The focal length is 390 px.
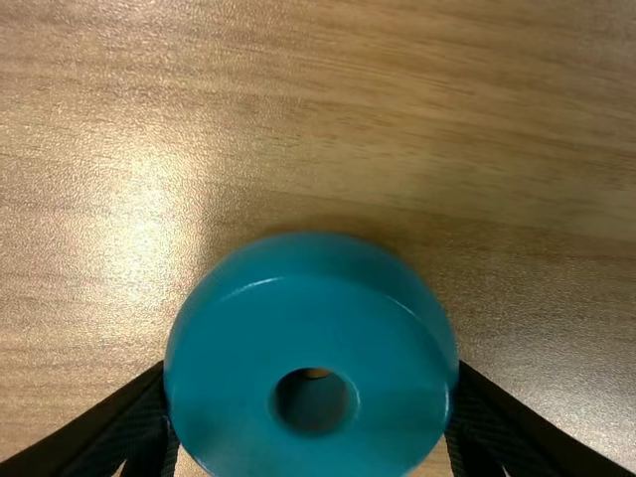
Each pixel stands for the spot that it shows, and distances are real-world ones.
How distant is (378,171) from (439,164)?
1.3cm

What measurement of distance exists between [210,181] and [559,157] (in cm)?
7.3

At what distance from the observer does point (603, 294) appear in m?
0.089

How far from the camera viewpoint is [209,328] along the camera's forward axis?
0.230 feet

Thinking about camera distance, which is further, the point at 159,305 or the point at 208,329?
the point at 159,305

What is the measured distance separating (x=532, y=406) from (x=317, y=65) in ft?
0.326

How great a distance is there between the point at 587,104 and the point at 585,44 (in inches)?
0.44

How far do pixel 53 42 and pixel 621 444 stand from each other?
0.166m

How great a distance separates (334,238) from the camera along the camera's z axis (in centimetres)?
7.6

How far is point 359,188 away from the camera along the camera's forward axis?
0.081 meters

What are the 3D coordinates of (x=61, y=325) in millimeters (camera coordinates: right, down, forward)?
(-61, 21, 93)

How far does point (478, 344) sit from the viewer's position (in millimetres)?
94

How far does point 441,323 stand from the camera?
0.252ft

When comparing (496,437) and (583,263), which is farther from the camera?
(583,263)

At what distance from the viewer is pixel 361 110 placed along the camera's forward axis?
0.076 m

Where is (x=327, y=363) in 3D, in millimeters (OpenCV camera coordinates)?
(3, 23, 73)

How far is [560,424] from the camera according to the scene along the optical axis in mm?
102

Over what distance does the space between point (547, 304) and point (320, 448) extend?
0.062 meters

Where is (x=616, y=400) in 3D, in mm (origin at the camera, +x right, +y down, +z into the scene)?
(79, 42, 99)

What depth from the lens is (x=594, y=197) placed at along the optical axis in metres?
0.082
